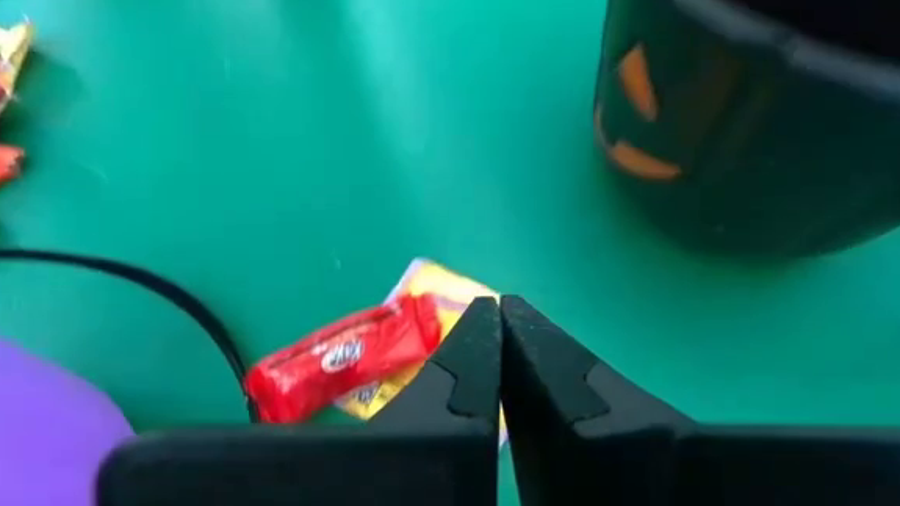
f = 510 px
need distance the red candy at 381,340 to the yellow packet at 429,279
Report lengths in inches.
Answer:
2.0 inches
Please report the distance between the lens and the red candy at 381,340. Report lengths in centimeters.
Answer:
21.2 centimeters
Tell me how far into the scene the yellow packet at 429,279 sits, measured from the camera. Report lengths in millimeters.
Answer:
253 millimeters
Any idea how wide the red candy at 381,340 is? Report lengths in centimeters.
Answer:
2.8 centimeters
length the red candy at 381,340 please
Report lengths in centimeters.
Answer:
8.0 centimeters
